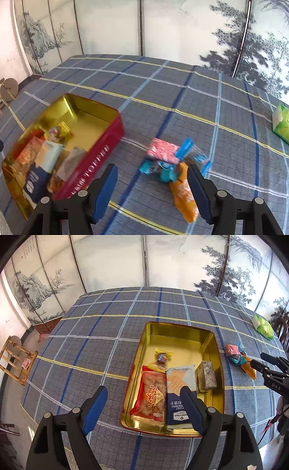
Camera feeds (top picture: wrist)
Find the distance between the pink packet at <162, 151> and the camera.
The pink packet at <162, 151> lies at roughly 0.193 m from the camera.

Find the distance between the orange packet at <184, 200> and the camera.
The orange packet at <184, 200> lies at roughly 0.137 m from the camera.

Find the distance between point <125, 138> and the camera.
Point <125, 138> lies at roughly 0.244 m from the camera.

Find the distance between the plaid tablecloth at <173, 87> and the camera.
The plaid tablecloth at <173, 87> lies at roughly 0.360 m from the camera.

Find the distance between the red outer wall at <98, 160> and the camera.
The red outer wall at <98, 160> lies at roughly 0.193 m from the camera.

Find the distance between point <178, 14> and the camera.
Point <178, 14> lies at roughly 0.474 m from the camera.

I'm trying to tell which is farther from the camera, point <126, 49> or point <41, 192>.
Of point <126, 49> and point <41, 192>, the one farther from the camera is point <126, 49>.

